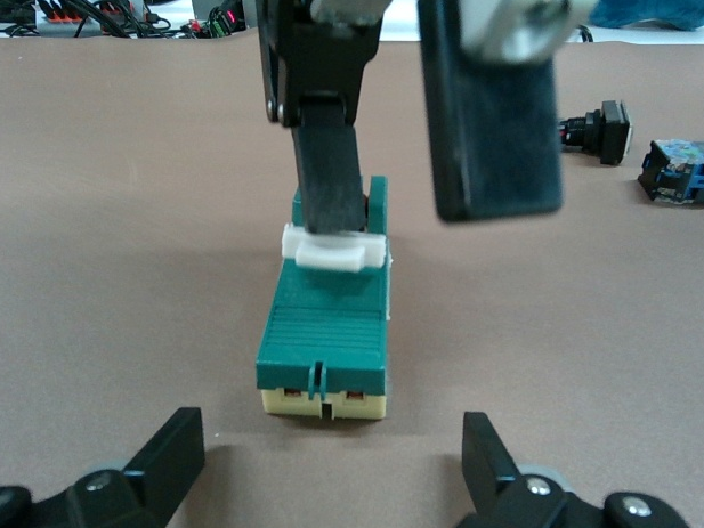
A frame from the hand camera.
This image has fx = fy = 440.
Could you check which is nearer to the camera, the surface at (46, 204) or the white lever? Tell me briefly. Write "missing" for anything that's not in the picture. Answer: The white lever, by the look of it.
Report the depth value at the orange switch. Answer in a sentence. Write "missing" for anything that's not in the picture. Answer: missing
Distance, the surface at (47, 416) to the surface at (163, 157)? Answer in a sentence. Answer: My estimate is 9 inches.
